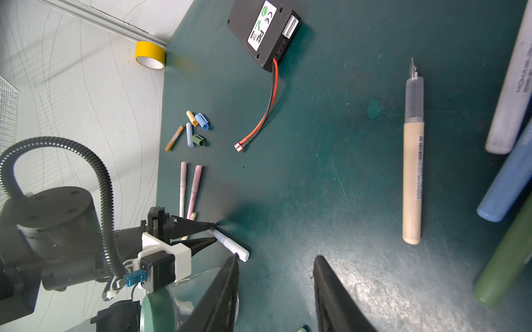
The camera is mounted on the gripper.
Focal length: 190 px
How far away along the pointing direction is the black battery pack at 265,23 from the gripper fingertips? 223 millimeters
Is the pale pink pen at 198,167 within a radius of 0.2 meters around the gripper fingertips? Nope
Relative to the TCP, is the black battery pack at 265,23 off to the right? Nope
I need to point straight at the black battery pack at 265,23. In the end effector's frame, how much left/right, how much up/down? Left 11 millimeters, up 126 millimeters
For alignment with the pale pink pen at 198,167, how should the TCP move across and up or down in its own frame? Left 161 millimeters, down 106 millimeters
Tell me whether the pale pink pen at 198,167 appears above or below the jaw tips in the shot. Above
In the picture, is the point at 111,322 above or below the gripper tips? Below
